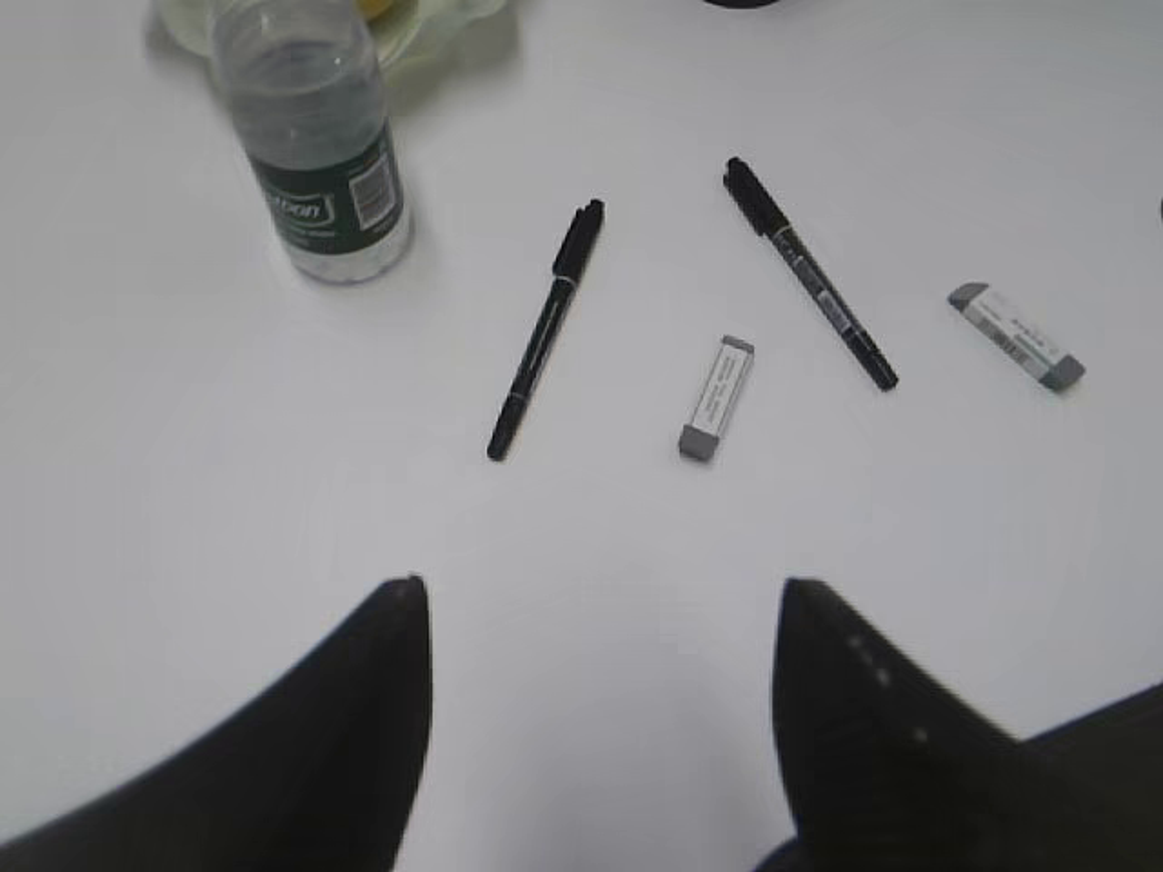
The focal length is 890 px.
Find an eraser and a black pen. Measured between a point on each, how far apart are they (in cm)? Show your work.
Eraser: at (700, 436), depth: about 37.1 cm
Black pen: at (756, 204), depth: about 43.4 cm
Difference in the image plane: about 11.6 cm
Depth difference = 43.4 - 37.1 = 6.3 cm
Distance = sqrt(difference in the image plane^2 + depth difference^2) = sqrt(11.6^2 + 6.3^2) = 13.2 cm
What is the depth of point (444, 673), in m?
0.332
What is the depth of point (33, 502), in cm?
35.5
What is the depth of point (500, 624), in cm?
34.1
